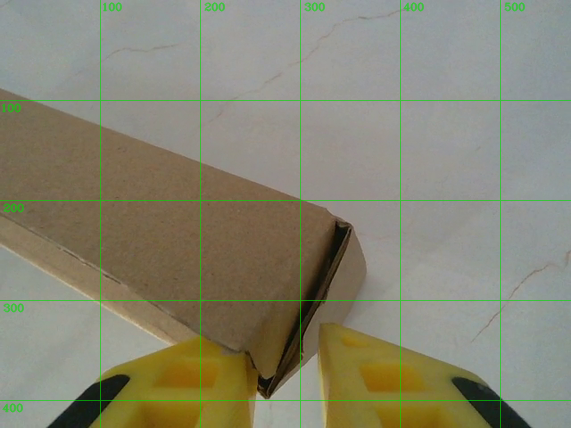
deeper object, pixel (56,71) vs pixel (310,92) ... Pixel (56,71).
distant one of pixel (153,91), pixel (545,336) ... Pixel (153,91).
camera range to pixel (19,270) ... 30.7 centimeters.
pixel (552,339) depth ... 21.3 centimeters.
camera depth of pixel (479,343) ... 22.0 centimeters.
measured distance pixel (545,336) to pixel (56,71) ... 50.4 centimeters.
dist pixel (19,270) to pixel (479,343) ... 37.0 centimeters.
